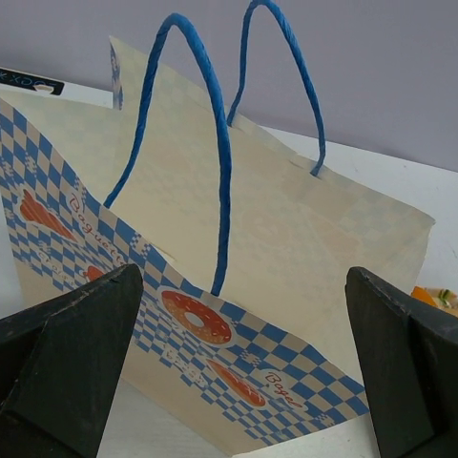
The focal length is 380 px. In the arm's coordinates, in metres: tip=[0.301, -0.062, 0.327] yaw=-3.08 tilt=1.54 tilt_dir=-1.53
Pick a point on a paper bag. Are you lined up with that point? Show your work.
Paper bag: pixel (238, 377)
Where the gripper would land, going straight down: (151, 421)
Gap right in the picture ≈ 0.034 m
Gap up in the picture ≈ -0.005 m, ignoring height (the point only appears above the landing spot because of the viewpoint)
Picture right, in the arm's axes = (cos(yaw), sin(yaw)) = (cos(-3.08), sin(-3.08)) = (-0.998, -0.062)
Picture up, in the arm's axes = (-sin(yaw), cos(yaw)) = (0.062, -0.998)
Move = gap right × picture right + gap up × picture up = 0.034 × (-0.998, -0.062) + (-0.005) × (0.062, -0.998) = (-0.034, 0.003) m
New position = tip + move = (0.301, -0.062) + (-0.034, 0.003) = (0.267, -0.059) m
Length of the move = √((-0.034)² + 0.003²) = 0.034 m
Lined up (within 0.02 m)? 0.034 ≥ 0.02, so no
